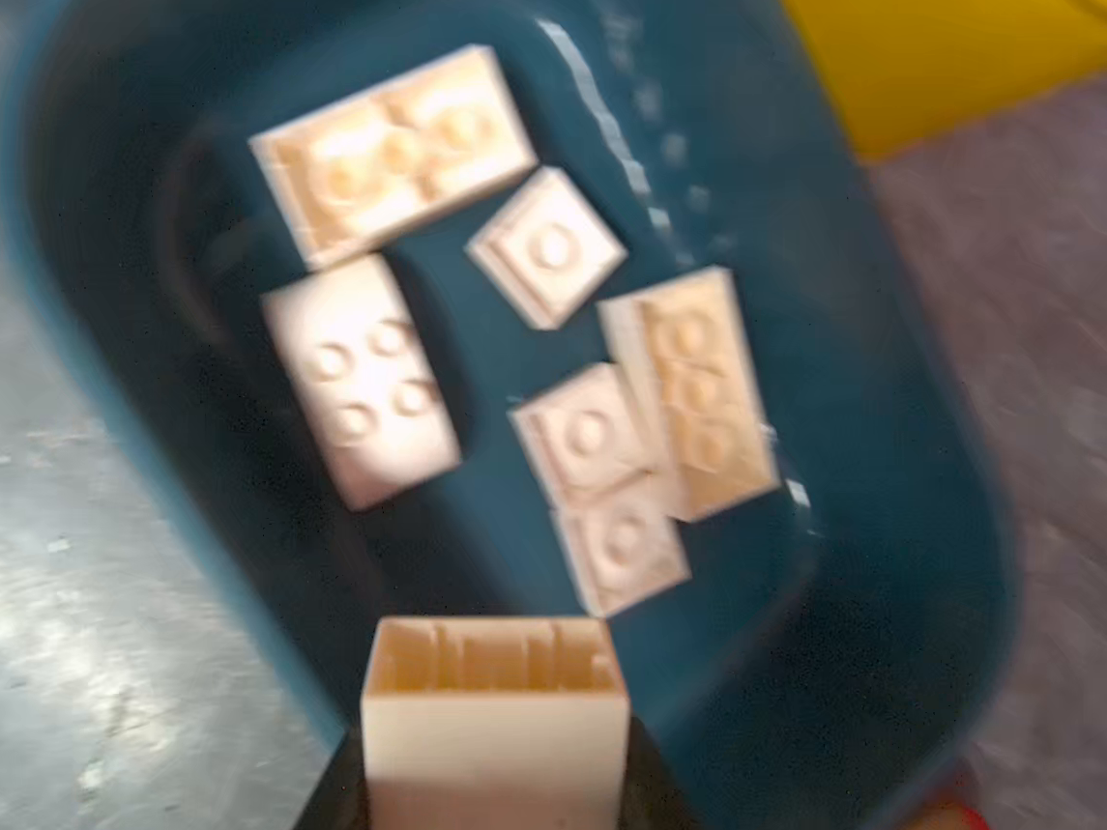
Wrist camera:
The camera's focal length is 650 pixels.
Query: When the cream bricks is moved over to the cream brick located at (492, 733), does it end up farther from the camera or closer to it?
Result: closer
Query: Down or up in the picture: which way must the cream bricks go to end up at the cream brick located at (492, 733)?
Result: down
Query: For horizontal centring in the photo, must the cream bricks travel left or right?
Result: right
Query: Would the cream bricks be narrow enough for fingers opened to 90 mm?
Result: yes
